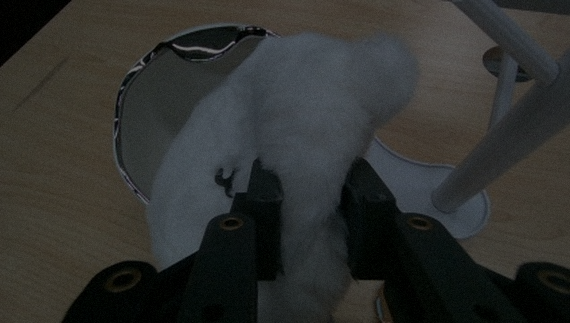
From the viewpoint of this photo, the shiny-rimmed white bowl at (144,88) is 18.4 cm away.
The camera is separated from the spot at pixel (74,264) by 23.1 cm.
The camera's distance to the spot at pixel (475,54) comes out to 29.3 cm.
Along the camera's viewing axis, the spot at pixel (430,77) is 28.5 cm out.
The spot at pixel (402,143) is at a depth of 25.4 cm.
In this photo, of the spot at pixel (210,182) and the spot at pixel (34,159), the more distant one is the spot at pixel (34,159).
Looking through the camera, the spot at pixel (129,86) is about 17.5 cm away.
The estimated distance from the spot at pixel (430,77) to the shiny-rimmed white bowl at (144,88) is 25.5 cm.
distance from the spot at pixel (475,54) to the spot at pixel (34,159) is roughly 45.1 cm
